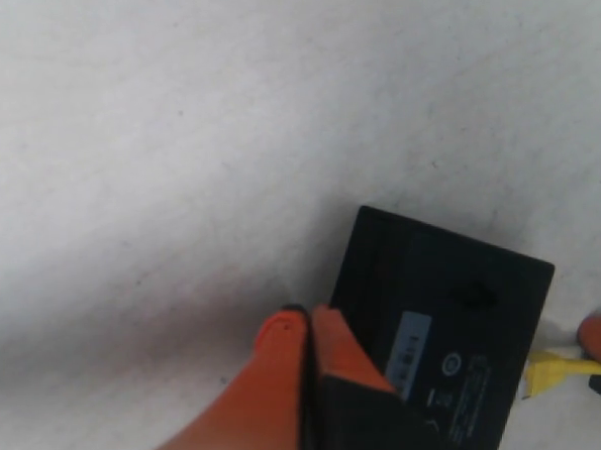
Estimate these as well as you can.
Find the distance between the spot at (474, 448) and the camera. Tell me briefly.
The spot at (474, 448) has a depth from the camera of 13.0 cm.
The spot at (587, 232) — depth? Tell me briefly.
Looking through the camera, the spot at (587, 232) is about 18.5 cm away.
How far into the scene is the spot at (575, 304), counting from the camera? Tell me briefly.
Relative to the camera, the spot at (575, 304) sits at a depth of 19.0 cm.
